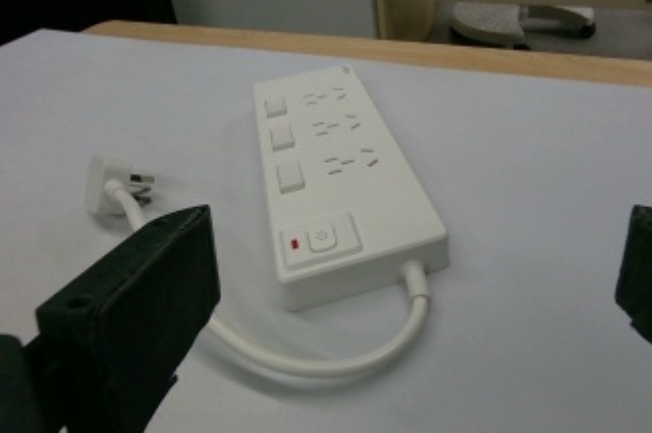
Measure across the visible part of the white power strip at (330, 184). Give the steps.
Physical span ~ 8.3 cm
Edge pixels: (267, 198), (408, 168)
Span in pixels = sqrt((408 - 267)**2 + (198 - 168)**2) = 144 px
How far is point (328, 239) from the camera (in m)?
0.217
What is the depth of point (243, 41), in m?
0.555
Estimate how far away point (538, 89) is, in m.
0.357
